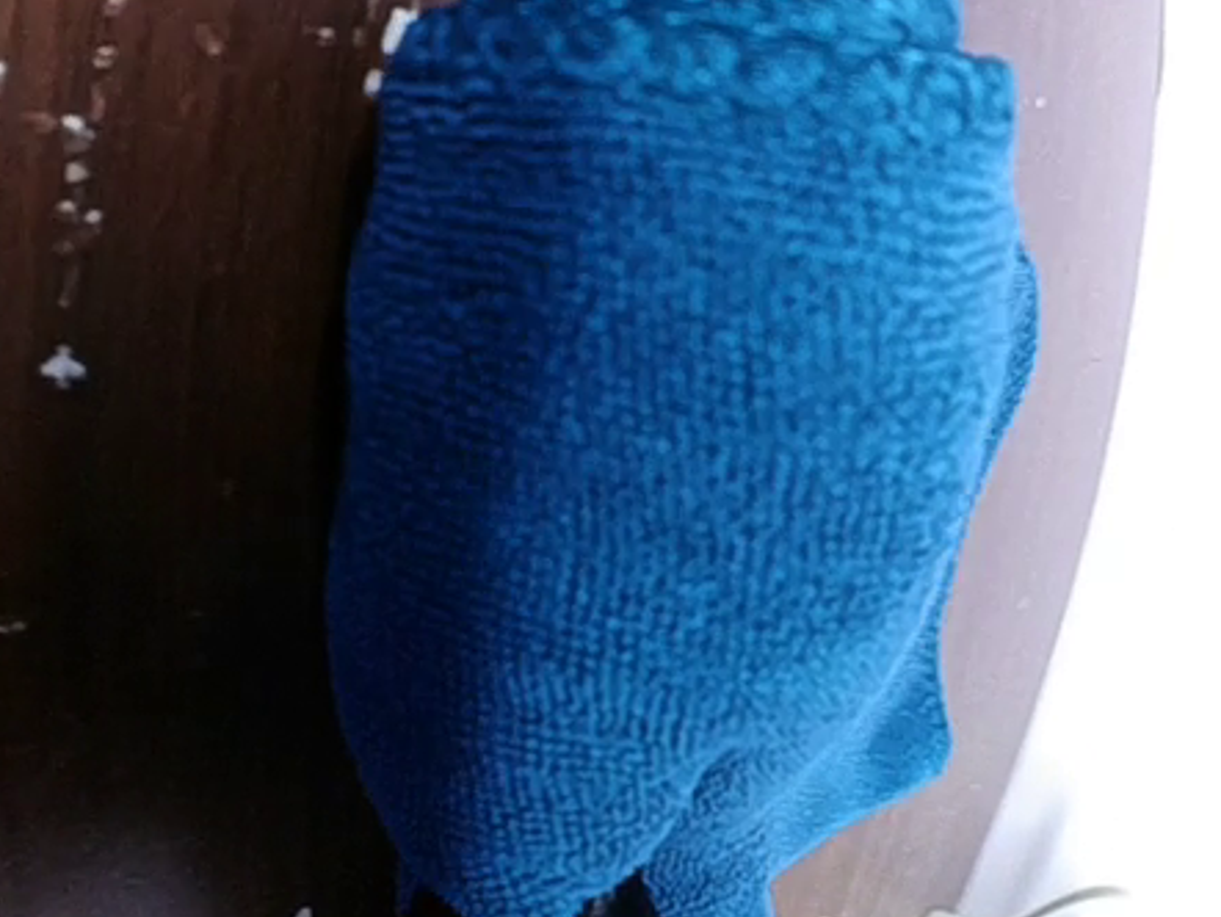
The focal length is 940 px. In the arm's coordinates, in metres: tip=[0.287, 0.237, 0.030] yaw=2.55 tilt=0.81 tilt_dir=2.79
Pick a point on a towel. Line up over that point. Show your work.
Towel: at (689, 418)
Where the gripper would land: (534, 858)
Gap right in the image ~ -0.003 m
Gap up in the image ~ 0.055 m
Image right, in the arm's axes = (cos(yaw), sin(yaw)) = (cos(2.55), sin(2.55)) = (-0.830, 0.558)
Image up, in the arm's axes = (-sin(yaw), cos(yaw)) = (-0.558, -0.830)
Move = gap right * image right + gap up * image up = -0.003 * (-0.830, 0.558) + 0.055 * (-0.558, -0.830) = (-0.028, -0.047) m
Goal = tip + move = (0.287, 0.237) + (-0.028, -0.047) = (0.259, 0.190) m
Length of the move = sqrt((-0.028)**2 + (-0.047)**2) = 0.055 m
Lined up before the move (within 0.02 m)? 0.055 >= 0.02, so no
